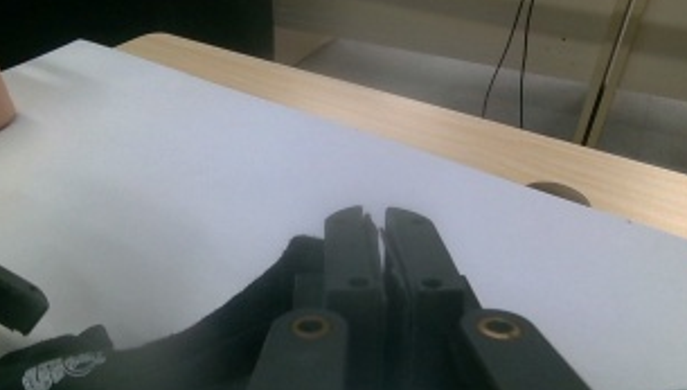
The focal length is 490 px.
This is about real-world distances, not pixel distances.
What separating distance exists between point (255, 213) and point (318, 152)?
7.8 centimetres

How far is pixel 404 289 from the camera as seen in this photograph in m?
0.079

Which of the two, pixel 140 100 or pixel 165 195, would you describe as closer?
pixel 165 195

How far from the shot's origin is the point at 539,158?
395 millimetres

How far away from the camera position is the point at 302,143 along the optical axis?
385 millimetres

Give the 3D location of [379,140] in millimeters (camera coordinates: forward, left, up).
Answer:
(383, -28, 42)

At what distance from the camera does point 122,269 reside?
28.5cm

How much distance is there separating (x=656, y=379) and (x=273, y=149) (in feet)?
0.913

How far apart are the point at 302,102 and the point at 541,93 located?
1552mm

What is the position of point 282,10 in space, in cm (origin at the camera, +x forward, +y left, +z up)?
(169.8, 21.0, 63.2)

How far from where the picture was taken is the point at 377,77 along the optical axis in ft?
6.457

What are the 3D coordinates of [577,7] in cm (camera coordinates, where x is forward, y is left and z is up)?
(126.6, -59.0, 47.1)

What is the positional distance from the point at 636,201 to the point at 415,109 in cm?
19.9

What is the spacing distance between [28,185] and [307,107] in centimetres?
24.4

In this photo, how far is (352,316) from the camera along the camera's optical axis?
0.251 ft

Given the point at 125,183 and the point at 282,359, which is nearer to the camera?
the point at 282,359

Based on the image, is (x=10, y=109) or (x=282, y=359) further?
(x=10, y=109)

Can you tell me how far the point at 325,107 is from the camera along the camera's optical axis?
18.60 inches

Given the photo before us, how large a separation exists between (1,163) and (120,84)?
140 mm

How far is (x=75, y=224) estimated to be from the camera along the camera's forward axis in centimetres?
31.8

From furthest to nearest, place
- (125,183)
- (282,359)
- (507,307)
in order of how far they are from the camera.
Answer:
1. (125,183)
2. (507,307)
3. (282,359)

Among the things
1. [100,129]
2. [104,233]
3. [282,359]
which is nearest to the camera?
[282,359]

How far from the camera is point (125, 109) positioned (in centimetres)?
44.0
